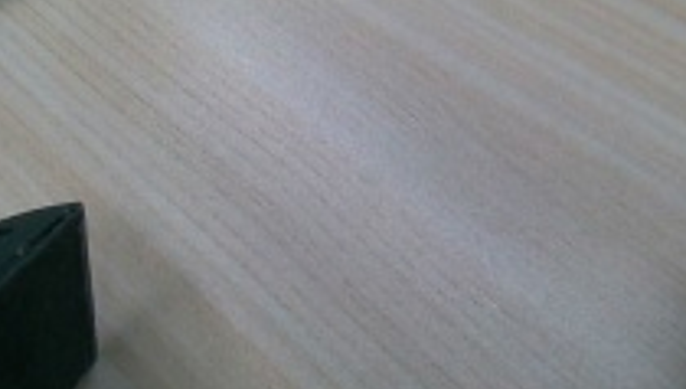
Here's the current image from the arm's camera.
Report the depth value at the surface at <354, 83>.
11.9 cm
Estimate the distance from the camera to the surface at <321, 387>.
9.7 cm
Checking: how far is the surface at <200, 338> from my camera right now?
10.0 cm
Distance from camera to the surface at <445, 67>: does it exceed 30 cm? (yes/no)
no
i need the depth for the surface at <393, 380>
9.7 cm
